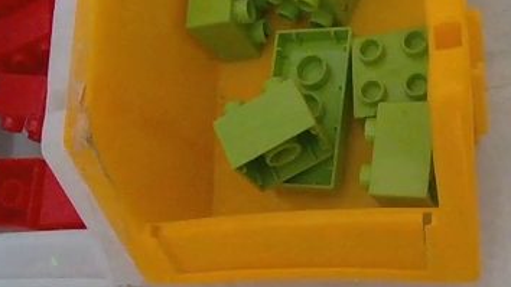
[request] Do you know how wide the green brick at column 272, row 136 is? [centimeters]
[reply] 3.1 cm
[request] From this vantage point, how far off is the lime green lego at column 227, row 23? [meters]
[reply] 0.217 m
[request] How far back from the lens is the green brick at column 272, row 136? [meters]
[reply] 0.184 m
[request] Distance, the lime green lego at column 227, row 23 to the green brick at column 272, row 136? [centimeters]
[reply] 6.1 cm
